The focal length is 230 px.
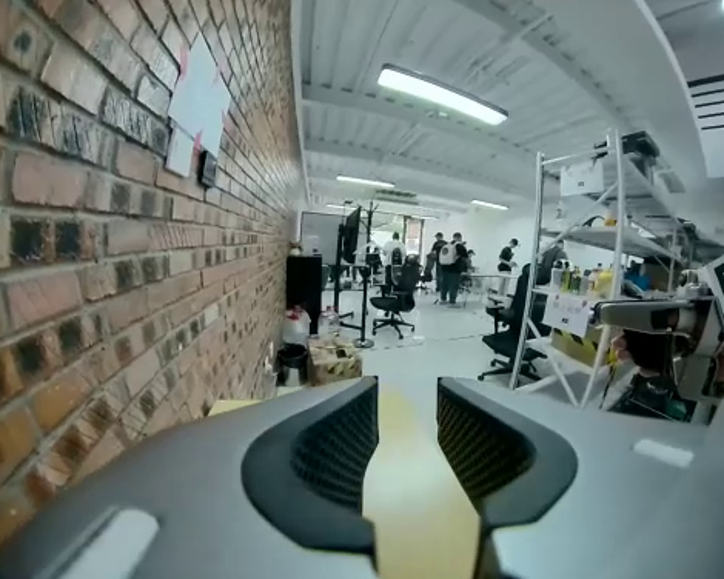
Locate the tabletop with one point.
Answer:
(408, 498)

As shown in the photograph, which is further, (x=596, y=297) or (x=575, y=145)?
(x=575, y=145)

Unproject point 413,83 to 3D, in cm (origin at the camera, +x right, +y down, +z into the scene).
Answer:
(32.3, -151.1, 130.7)

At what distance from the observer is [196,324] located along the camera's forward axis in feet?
1.995

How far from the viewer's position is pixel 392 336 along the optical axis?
10.247 feet

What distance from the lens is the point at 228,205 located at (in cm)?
78.5

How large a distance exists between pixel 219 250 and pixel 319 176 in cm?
410.5

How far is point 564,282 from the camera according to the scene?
1.162 meters

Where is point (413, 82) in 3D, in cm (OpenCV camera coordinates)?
(31.9, -150.6, 128.7)

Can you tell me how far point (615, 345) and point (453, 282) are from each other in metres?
3.545

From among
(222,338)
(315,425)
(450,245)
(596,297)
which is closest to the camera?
(315,425)

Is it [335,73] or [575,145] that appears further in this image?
[575,145]

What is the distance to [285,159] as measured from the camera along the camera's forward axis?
181.5cm

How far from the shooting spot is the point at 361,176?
4193 millimetres

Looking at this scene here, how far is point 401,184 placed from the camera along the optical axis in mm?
4116

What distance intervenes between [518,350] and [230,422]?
72.78 inches

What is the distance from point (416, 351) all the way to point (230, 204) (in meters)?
2.431

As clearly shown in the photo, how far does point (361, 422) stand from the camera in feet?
0.342
